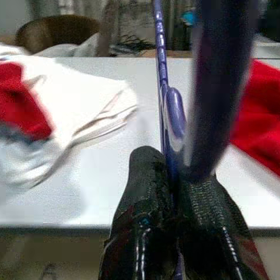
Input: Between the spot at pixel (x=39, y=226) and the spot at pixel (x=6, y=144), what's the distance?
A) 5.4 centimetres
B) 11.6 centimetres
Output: B)
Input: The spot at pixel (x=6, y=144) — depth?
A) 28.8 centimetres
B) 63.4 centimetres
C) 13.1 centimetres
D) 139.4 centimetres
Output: A)
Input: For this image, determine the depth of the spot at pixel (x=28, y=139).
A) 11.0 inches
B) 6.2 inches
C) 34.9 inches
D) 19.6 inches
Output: A)
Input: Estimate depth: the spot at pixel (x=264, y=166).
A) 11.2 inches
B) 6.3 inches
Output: A)
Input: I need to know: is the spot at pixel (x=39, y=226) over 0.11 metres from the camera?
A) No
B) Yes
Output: B)
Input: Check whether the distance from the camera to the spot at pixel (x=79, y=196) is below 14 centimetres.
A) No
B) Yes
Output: A)
